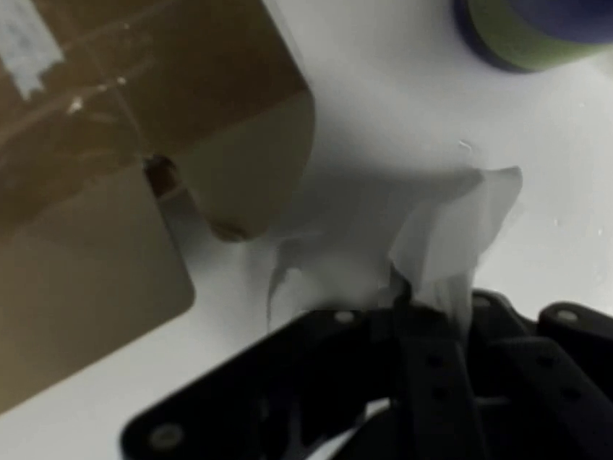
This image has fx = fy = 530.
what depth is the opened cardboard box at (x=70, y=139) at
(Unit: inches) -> 4.7 in
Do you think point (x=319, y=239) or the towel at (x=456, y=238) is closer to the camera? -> The towel at (x=456, y=238)
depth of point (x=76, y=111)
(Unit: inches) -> 4.7 in
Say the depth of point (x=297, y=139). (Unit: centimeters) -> 13.6 cm
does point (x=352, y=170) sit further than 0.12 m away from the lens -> Yep
